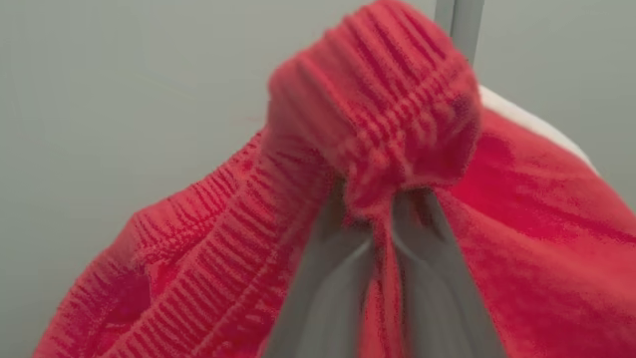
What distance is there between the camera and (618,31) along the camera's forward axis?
2.281 ft

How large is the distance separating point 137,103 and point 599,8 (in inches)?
25.36

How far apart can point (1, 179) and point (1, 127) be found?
2.25 inches

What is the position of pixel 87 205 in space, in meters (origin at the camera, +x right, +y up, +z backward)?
(-0.247, -0.027, -0.583)

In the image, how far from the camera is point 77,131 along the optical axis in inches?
21.21

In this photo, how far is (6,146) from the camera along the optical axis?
52.4cm

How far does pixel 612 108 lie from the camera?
772mm

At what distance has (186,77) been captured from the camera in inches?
21.46

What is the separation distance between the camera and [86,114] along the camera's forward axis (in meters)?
0.533

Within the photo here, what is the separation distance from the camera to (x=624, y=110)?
782 mm

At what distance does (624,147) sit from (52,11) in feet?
2.869

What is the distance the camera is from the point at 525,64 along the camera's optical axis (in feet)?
2.246

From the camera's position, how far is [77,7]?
480mm

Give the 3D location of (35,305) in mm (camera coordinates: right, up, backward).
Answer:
(-311, -137, -619)

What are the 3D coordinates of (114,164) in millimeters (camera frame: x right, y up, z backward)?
(-216, 18, -568)
